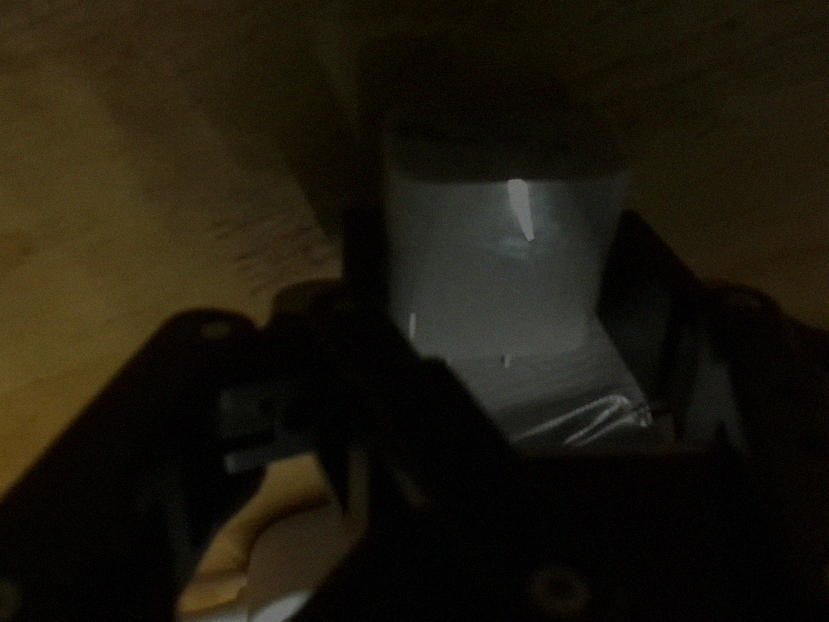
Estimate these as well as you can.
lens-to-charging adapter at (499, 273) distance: 143 millimetres.
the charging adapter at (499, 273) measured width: 39 millimetres.
